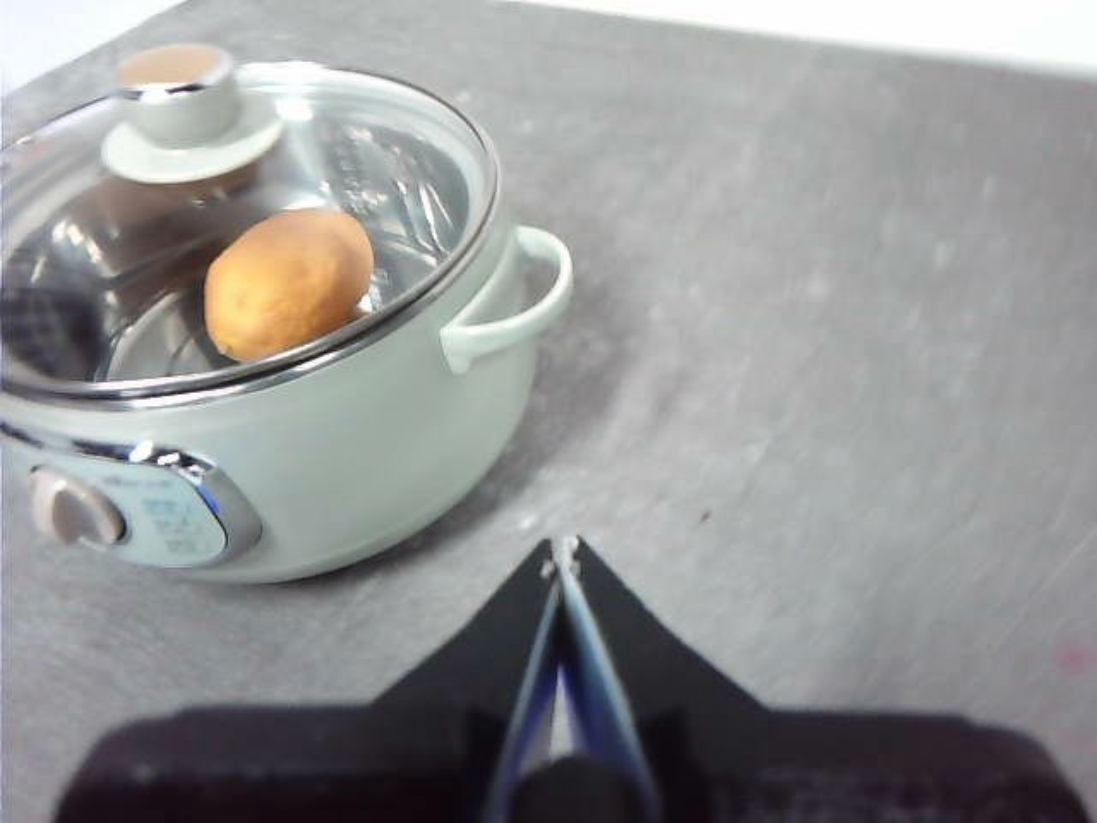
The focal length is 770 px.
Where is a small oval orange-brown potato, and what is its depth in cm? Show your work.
Pixel: (287, 283)
Edges: (204, 309), (371, 249)
Span in pixels = sqrt((371 - 204)^2 + (309 - 249)^2) = 177 px
Actual span: about 8.5 cm
Distance from the camera = focal length * actual span / span in pixels = 770 * 8.5 / 177 = 37.0 cm
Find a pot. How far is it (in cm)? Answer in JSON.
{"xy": [161, 453], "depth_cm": 27.1}
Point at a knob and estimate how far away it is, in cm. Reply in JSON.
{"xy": [71, 510], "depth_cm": 28.5}
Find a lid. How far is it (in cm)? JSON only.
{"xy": [124, 198], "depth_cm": 37.9}
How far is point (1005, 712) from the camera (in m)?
0.302
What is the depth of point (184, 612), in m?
0.358
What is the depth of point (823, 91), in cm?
63.6
